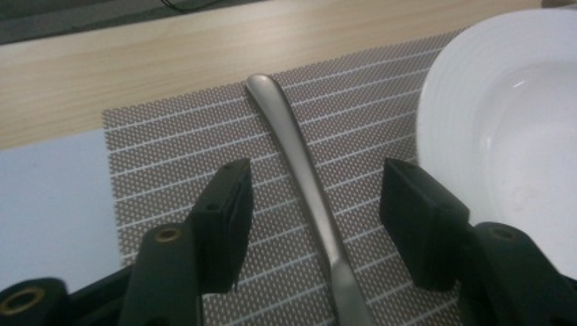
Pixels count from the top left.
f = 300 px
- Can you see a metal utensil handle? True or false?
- true
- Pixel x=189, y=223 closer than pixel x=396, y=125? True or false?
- true
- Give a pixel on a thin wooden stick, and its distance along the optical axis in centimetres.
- I don't see the thin wooden stick anywhere in the frame.
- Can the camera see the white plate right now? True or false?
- true
